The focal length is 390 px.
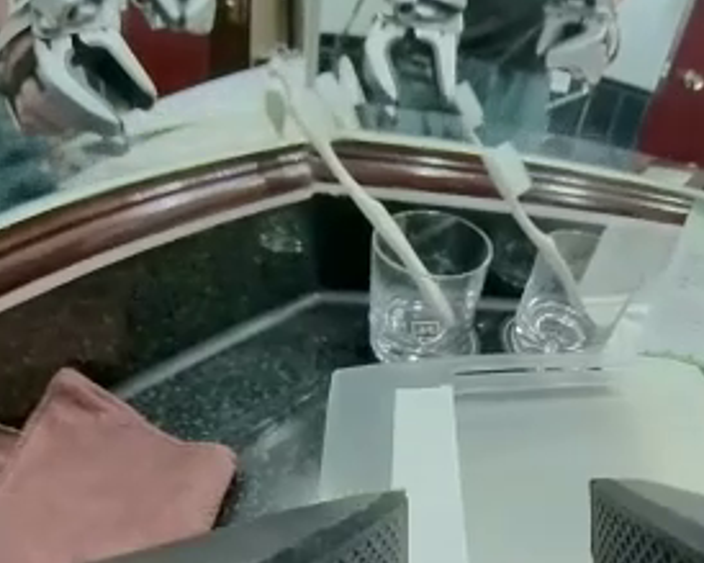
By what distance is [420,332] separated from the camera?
0.248m

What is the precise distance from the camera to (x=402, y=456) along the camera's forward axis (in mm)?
166

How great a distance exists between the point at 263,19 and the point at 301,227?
2645 mm

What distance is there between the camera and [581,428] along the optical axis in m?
0.176

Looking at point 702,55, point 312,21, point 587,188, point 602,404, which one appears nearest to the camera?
point 602,404

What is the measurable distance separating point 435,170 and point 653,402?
0.215 m

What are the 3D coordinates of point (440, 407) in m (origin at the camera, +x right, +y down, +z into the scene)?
(0.041, 0.062, 0.182)

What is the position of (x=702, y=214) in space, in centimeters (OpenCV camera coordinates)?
(25.8, -5.6, 21.0)

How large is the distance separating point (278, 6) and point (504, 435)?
2.822 metres

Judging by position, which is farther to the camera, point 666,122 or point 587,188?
point 666,122

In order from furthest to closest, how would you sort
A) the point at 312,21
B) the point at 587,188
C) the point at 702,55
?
the point at 702,55 > the point at 587,188 > the point at 312,21

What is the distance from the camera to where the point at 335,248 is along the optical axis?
306 mm

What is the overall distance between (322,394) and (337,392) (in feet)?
0.146

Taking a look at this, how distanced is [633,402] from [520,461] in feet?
0.302

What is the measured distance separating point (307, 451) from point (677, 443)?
0.753ft

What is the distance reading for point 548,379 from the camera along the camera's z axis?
0.200 metres

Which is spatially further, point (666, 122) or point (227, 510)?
point (666, 122)

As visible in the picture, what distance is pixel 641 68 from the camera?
1593mm

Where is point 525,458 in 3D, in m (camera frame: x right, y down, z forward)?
(0.081, 0.089, 0.166)

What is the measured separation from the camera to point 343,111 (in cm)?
27.3

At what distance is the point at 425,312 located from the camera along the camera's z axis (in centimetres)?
23.9

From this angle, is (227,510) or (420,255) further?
(420,255)

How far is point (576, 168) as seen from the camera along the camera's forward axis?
0.806ft
